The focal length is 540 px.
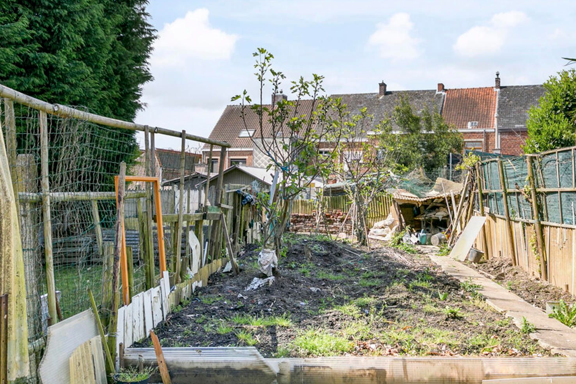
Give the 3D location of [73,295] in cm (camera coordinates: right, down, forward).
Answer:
(-187, 90, 486)

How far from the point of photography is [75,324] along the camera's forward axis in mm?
4288

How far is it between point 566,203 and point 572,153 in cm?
83

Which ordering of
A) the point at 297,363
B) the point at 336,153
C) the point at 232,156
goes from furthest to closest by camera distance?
the point at 232,156 > the point at 336,153 > the point at 297,363

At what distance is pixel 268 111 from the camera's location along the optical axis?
908cm

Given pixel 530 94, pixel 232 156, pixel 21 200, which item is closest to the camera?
pixel 21 200

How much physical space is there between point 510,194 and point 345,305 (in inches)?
228

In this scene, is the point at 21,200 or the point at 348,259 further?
the point at 348,259

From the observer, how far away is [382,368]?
4.74 m

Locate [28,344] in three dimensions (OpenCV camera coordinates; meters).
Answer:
(-1.76, 1.04, 3.79)

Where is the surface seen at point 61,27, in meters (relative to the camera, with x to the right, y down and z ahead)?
(-5.08, -3.71, 12.57)

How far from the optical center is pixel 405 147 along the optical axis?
2690cm

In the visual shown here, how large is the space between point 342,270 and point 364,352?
15.9 ft

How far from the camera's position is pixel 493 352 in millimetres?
5199

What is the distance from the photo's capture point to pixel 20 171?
3946 mm

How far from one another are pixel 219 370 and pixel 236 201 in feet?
20.1

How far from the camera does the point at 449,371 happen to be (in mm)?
4713

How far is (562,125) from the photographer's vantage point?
15206 mm

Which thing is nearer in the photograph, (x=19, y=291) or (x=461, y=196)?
(x=19, y=291)

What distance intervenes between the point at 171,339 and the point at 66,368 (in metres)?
1.50

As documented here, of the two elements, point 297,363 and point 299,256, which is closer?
point 297,363

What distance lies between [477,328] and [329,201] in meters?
16.4

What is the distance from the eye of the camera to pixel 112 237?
7.09m
